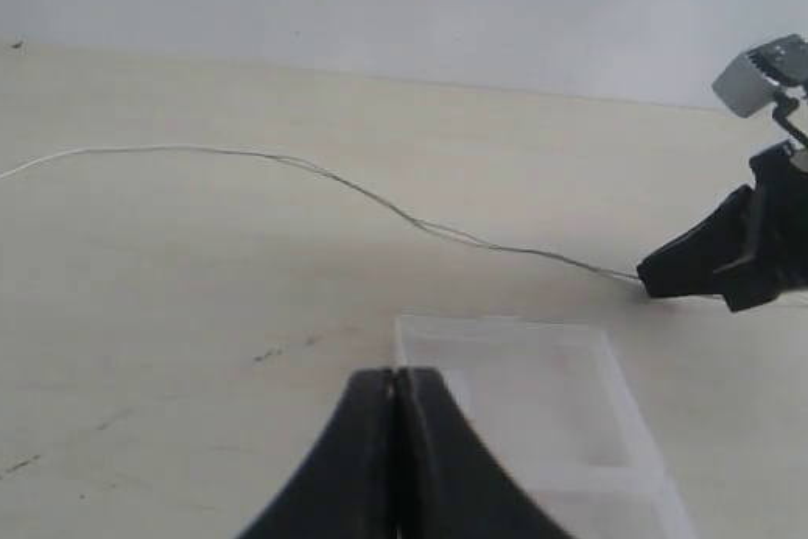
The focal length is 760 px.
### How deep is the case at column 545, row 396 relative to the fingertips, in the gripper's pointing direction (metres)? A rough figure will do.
~0.22 m.

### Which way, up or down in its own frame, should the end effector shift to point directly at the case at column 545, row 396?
Down.

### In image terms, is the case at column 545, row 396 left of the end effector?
No.

